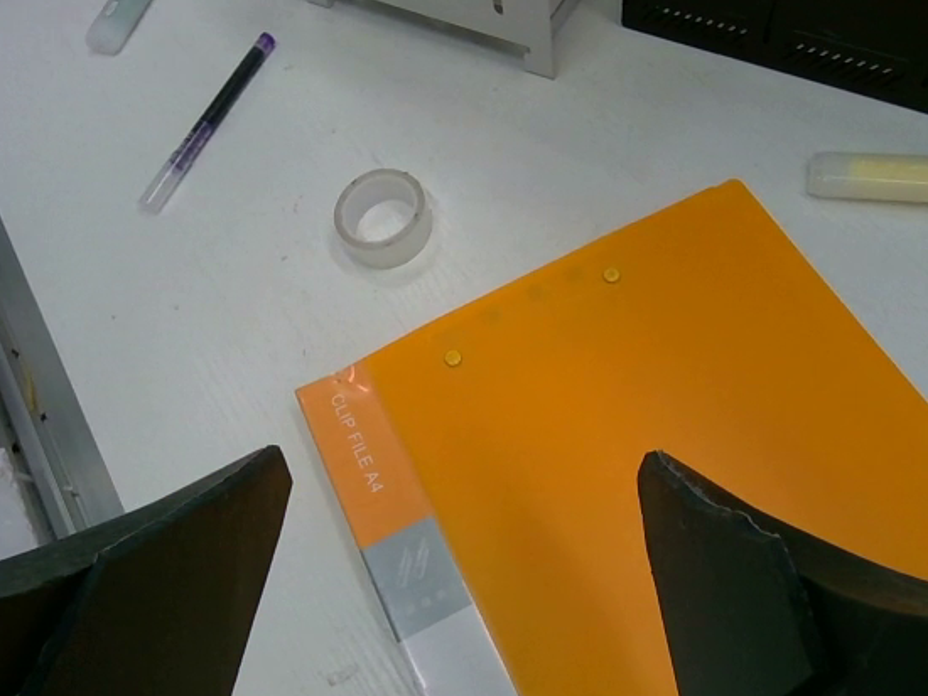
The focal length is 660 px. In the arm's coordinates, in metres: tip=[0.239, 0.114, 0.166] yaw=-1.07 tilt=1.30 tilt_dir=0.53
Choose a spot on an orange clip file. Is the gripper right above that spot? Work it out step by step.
Orange clip file: pixel (709, 418)
Spot straight below the gripper: (515, 564)
Gap right in the picture ≈ 0.086 m
Gap up in the picture ≈ 0.062 m
Picture right, in the arm's axes = (cos(yaw), sin(yaw)) = (cos(-1.07), sin(-1.07)) = (0.480, -0.877)
Picture up, in the arm's axes = (-sin(yaw), cos(yaw)) = (0.877, 0.480)
Move = gap right * picture right + gap up * picture up = 0.086 * (0.480, -0.877) + 0.062 * (0.877, 0.480) = (0.096, -0.046) m
Goal = tip + move = (0.239, 0.114) + (0.096, -0.046) = (0.335, 0.068) m
Distance to move = sqrt(0.096^2 + (-0.046)^2) = 0.106 m
Lined up (within 0.02 m)? 0.106 >= 0.02, so no
